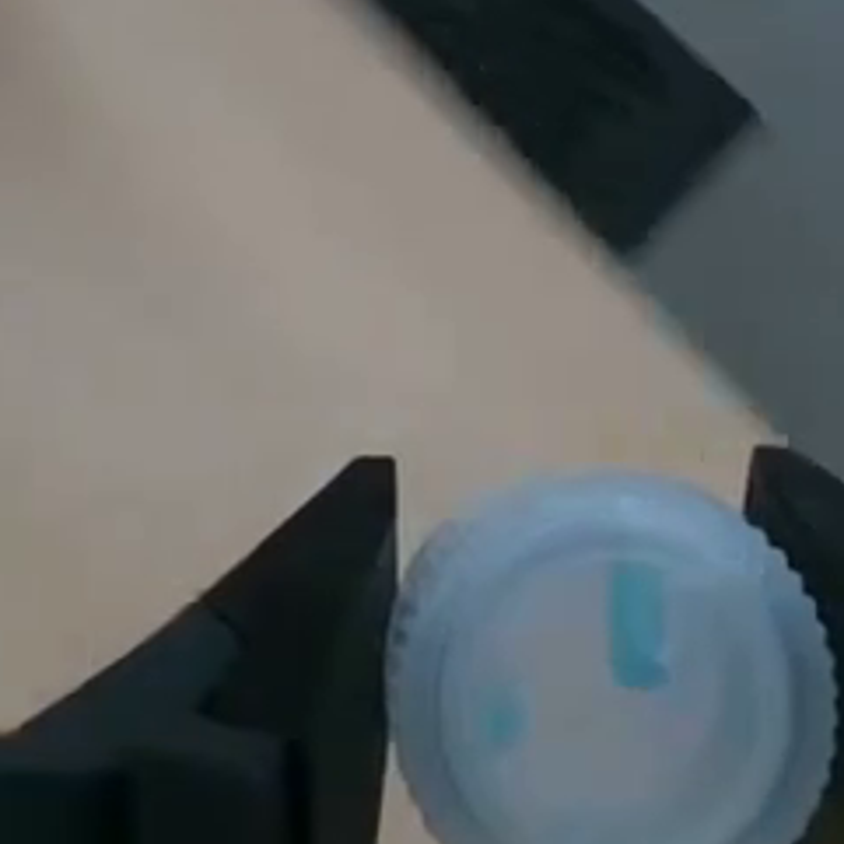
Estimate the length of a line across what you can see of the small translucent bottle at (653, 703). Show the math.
Actual size ~ 2.9 cm
Edges: (390, 703), (835, 703)
Size in the image = 835 - 390 = 445 px
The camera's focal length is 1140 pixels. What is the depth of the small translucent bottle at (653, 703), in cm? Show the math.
Depth = focal length * actual size / size in the image = 1140 * 2.9 / 445 = 7.4 cm
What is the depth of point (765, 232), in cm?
127.2
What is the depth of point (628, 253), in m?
0.68
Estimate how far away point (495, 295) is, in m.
0.23
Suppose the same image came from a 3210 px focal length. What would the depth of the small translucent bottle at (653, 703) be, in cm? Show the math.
Depth = focal length * actual size / size in the image = 3210 * 2.9 / 445 = 20.9 cm
